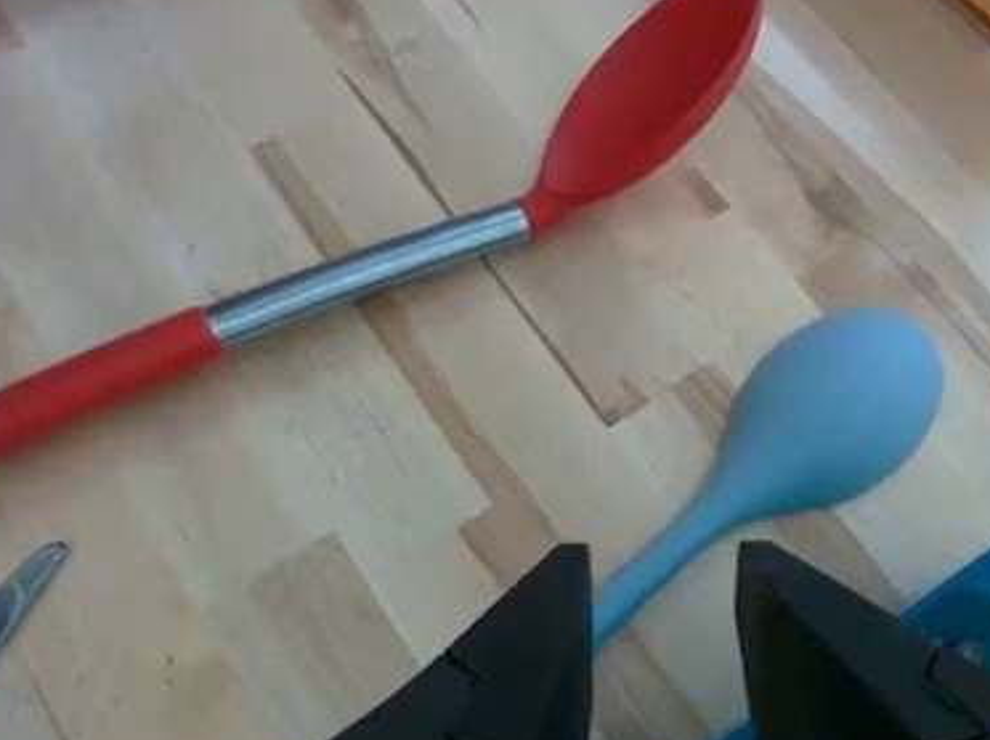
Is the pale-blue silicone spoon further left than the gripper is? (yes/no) No
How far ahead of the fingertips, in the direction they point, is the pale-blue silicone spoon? Around 16.8 centimetres forward.
